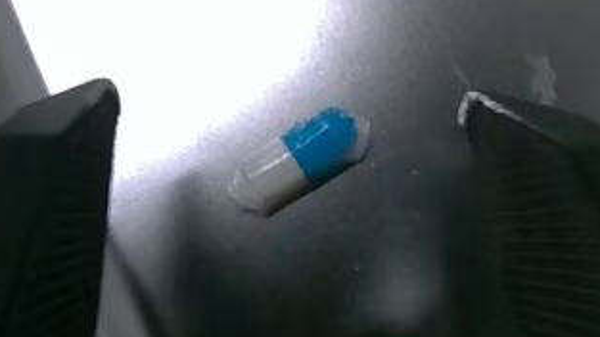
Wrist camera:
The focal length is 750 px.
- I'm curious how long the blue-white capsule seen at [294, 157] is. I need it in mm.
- A ruler laid along the blue-white capsule seen at [294, 157] would read about 25 millimeters.
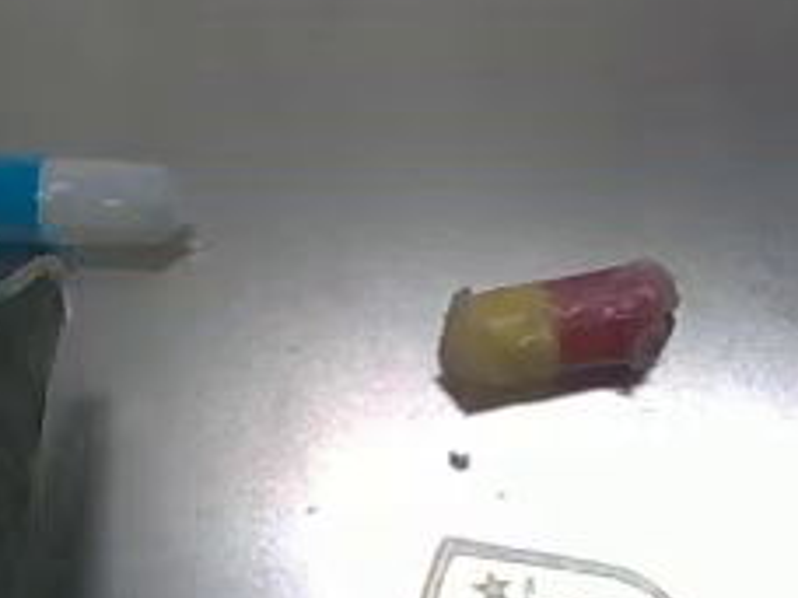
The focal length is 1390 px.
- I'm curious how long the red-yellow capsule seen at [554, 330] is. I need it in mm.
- A ruler laid along the red-yellow capsule seen at [554, 330] would read about 20 millimeters.
